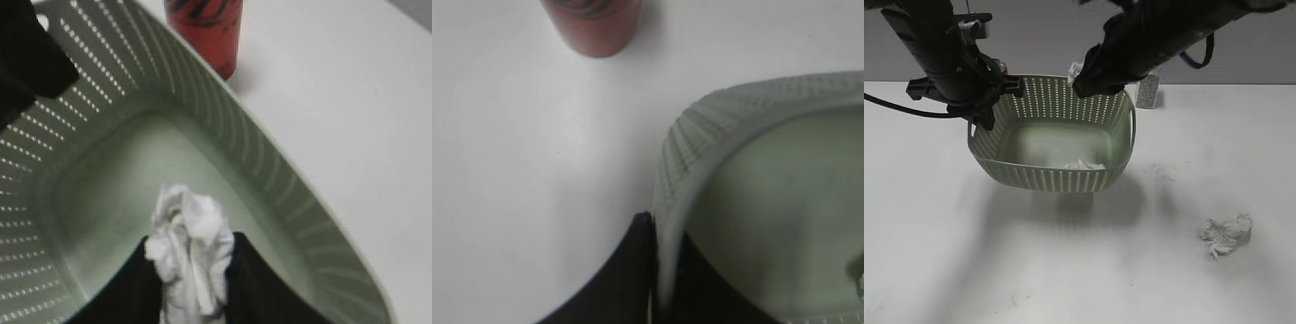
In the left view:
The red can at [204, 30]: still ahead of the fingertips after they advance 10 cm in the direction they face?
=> yes
